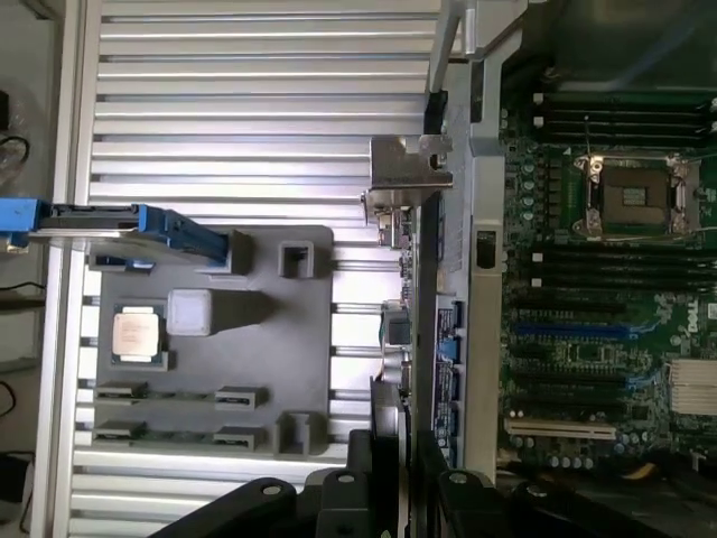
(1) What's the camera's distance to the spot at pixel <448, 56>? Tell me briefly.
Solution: Close to 293 millimeters.
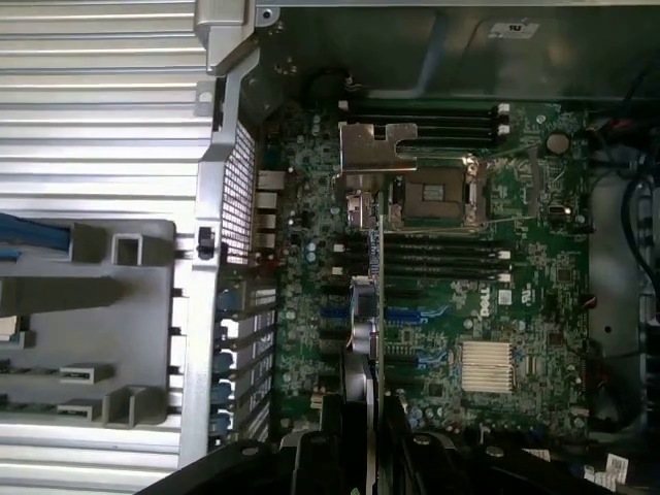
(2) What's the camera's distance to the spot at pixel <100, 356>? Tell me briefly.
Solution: Close to 406 millimeters.
